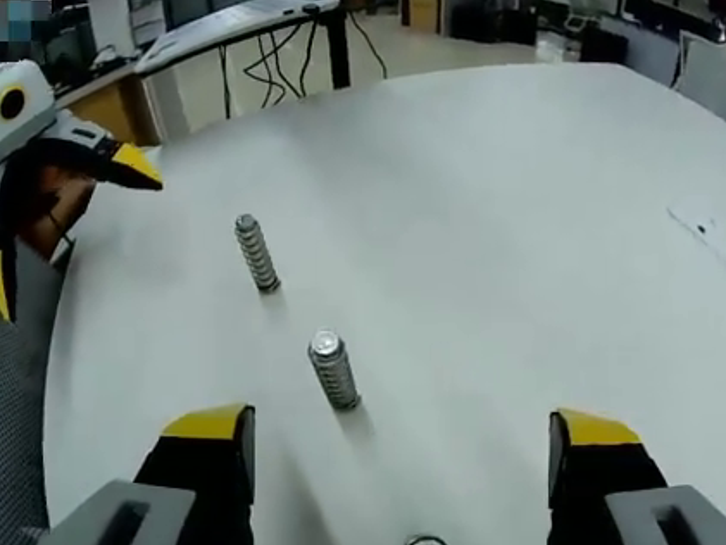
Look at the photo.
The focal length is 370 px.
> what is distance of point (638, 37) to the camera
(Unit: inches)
Point (638, 37) sits about 102.2 in away.
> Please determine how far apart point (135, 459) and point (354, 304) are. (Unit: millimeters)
172 mm
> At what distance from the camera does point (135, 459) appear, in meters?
Approximately 0.162 m.
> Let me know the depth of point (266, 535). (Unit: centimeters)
Close to 13.7 cm.
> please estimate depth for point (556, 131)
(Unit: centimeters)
Around 38.3 cm.
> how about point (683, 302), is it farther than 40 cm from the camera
no
